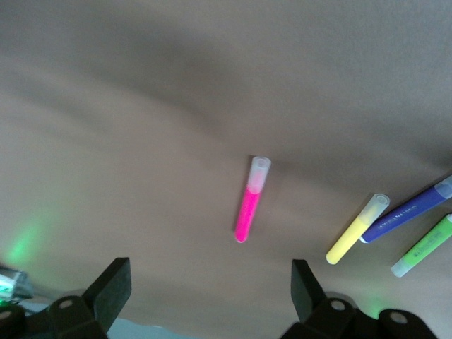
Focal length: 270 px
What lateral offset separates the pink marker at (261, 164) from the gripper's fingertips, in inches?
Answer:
1.6 in to the right
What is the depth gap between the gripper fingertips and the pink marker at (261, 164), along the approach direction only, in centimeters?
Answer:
8.3 cm
